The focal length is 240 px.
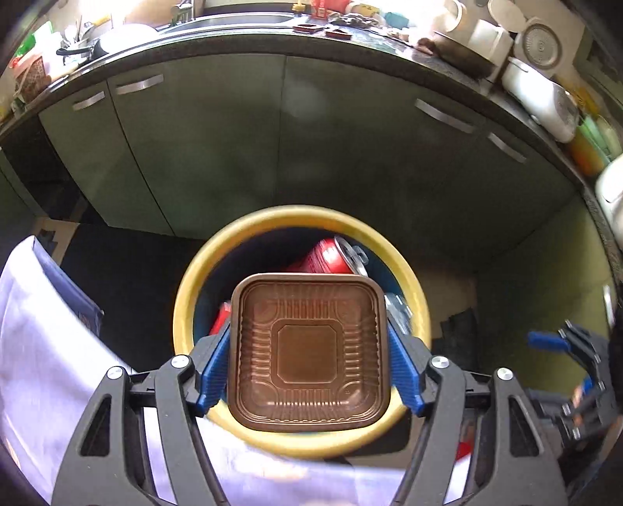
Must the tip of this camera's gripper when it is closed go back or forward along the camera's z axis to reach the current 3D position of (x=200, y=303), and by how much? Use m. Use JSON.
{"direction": "forward", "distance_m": 0.069}

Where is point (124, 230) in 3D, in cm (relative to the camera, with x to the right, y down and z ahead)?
(-85.8, -11.4, 86.8)

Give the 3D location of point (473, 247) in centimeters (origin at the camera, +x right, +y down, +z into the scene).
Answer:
(59.7, -2.8, 72.7)

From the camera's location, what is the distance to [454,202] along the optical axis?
21.51 inches

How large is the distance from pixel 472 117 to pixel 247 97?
425mm

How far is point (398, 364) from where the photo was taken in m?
0.08

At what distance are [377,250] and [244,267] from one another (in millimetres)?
141

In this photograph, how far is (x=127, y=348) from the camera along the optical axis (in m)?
0.67

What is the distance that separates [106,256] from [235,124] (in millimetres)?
910

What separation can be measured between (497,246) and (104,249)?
1.67m

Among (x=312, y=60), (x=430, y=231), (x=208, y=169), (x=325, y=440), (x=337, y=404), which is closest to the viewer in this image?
(x=337, y=404)

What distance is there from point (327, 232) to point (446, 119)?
12.90 inches

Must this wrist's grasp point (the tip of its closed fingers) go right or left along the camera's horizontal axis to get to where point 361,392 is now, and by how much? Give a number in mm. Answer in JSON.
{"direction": "right", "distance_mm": 22}

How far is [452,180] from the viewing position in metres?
0.48

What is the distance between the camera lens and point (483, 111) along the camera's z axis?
301 mm

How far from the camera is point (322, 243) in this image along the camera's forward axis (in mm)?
236

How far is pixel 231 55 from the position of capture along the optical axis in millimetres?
277

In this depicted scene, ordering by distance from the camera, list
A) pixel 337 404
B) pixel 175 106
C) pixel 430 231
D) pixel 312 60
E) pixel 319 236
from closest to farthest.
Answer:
1. pixel 337 404
2. pixel 319 236
3. pixel 312 60
4. pixel 175 106
5. pixel 430 231

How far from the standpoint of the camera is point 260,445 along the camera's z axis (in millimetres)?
137

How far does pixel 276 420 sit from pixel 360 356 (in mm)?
45

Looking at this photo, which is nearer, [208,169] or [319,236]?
[319,236]

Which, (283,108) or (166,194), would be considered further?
(166,194)

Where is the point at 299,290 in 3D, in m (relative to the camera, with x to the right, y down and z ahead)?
(-0.004, 0.015, 0.103)

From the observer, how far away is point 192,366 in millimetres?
70

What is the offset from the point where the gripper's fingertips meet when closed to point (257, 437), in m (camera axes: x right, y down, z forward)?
(-0.039, 0.105, 0.010)

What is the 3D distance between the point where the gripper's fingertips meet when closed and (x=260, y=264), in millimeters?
147
